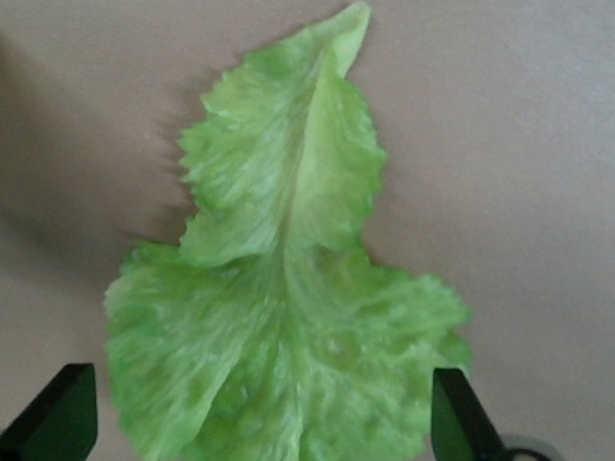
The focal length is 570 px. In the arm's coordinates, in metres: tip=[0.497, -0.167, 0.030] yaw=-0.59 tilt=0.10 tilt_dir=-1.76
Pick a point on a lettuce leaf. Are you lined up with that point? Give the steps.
Lettuce leaf: at (281, 305)
Going straight down, the gripper lands at: (269, 341)
Error right in the picture ≈ 0.003 m
Error up in the picture ≈ 0.013 m
Picture right, in the arm's axes = (cos(yaw), sin(yaw)) = (cos(-0.59), sin(-0.59)) = (0.831, -0.556)
Picture up, in the arm's axes = (-sin(yaw), cos(yaw)) = (0.556, 0.831)
Move = error right * picture right + error up * picture up = 0.003 * (0.831, -0.556) + 0.013 * (0.556, 0.831) = (0.010, 0.009) m
Target = tip + move = (0.497, -0.167) + (0.010, 0.009) = (0.507, -0.158) m
Length of the move = sqrt(0.010^2 + 0.009^2) = 0.013 m
Lined up (within 0.02 m)? 0.013 < 0.02, so yes
